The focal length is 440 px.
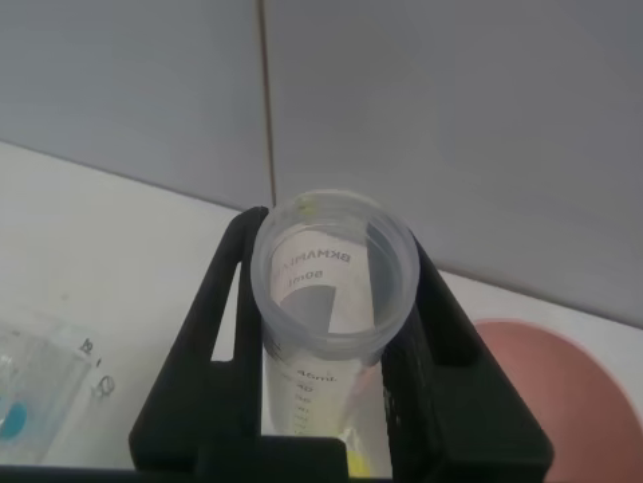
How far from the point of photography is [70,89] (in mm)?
333

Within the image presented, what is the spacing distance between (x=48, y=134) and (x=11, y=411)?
255 millimetres

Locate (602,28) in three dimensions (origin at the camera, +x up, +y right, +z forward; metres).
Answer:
(0.088, 0.116, 0.192)

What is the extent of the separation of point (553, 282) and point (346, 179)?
0.633ft

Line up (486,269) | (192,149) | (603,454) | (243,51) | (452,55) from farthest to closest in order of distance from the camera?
(486,269) > (192,149) > (603,454) > (243,51) > (452,55)

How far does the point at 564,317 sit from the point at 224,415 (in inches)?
15.62

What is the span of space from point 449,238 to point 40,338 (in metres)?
0.354

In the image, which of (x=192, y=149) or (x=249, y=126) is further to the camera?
(x=192, y=149)

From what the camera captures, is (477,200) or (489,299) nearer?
(477,200)

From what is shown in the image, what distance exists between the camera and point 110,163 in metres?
0.417

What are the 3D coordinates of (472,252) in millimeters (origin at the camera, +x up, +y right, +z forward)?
(-9, 123, 370)

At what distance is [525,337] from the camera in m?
0.321

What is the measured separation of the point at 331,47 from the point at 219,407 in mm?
213

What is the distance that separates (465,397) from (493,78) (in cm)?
19.6

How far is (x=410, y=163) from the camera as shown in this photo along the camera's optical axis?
0.298m

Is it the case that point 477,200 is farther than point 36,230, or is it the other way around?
point 36,230

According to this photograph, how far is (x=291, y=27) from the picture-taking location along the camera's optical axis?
0.753 ft

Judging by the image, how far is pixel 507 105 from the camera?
0.238 meters

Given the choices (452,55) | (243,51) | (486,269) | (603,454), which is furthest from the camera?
(486,269)

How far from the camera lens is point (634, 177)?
258 millimetres

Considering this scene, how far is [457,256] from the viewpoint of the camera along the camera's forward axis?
1.250ft

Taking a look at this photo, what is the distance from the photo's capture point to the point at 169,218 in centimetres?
41.6

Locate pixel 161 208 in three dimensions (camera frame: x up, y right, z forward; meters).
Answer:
(0.033, -0.160, 0.421)
